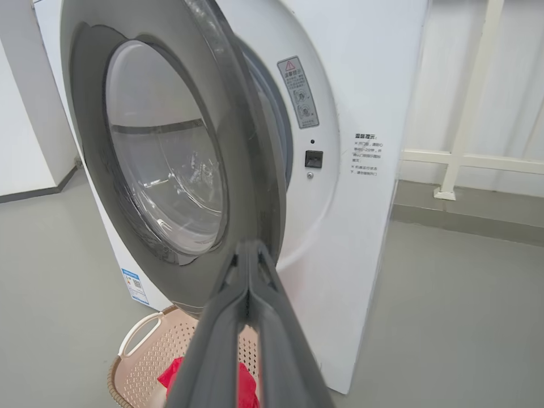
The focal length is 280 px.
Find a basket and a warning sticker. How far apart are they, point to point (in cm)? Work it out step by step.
Basket: pixel (137, 391), depth ≈ 52.9 cm
Warning sticker: pixel (288, 66), depth ≈ 32.7 cm
Gap across the image ≈ 56.7 cm
Depth gap = 52.9 - 32.7 = 20.2 cm
Distance = √(gap across the image² + depth gap²) = √(56.7² + 20.2²) = 60.2 cm
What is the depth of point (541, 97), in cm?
90.6
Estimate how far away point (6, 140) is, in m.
1.58
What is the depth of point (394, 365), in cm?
59.6
